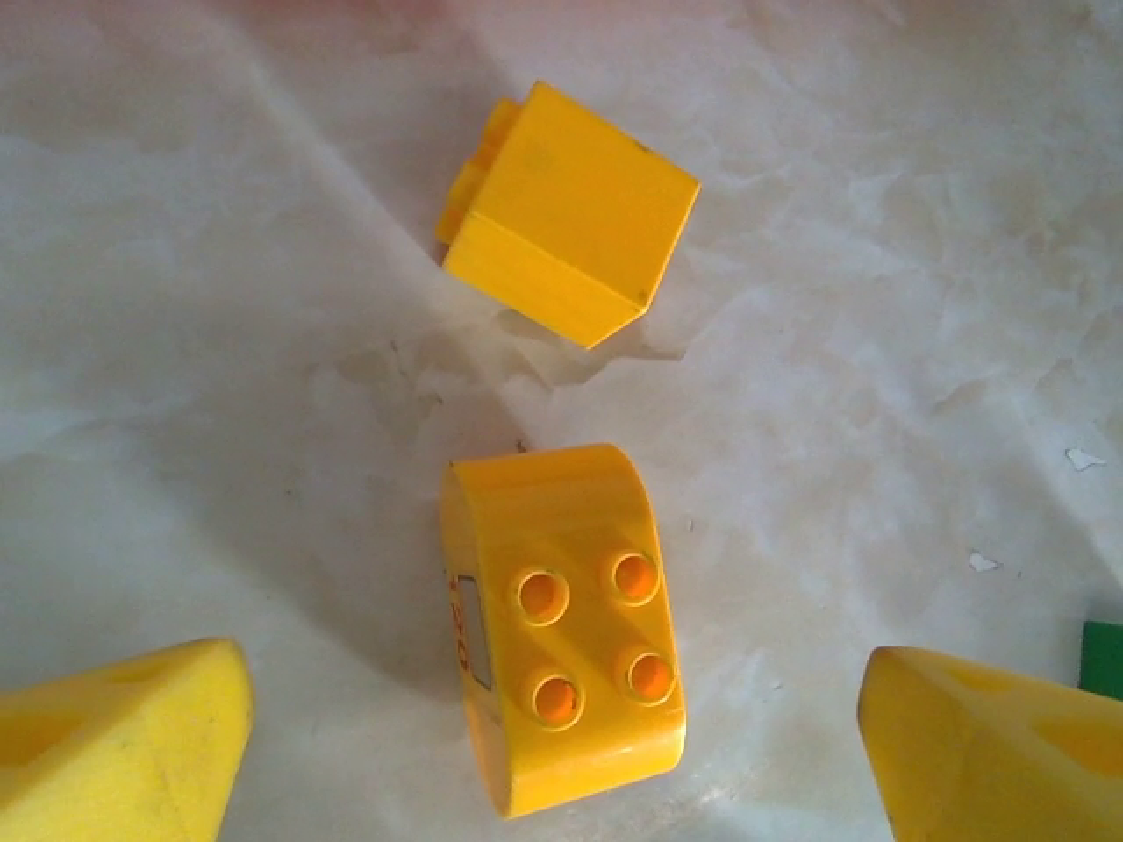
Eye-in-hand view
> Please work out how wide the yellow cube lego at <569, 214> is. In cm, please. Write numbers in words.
four centimetres
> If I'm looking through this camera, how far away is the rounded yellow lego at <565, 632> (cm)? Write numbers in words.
eleven centimetres
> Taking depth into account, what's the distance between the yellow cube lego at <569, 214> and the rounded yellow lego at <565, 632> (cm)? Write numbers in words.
seven centimetres
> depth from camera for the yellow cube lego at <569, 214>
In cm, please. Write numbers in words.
thirteen centimetres
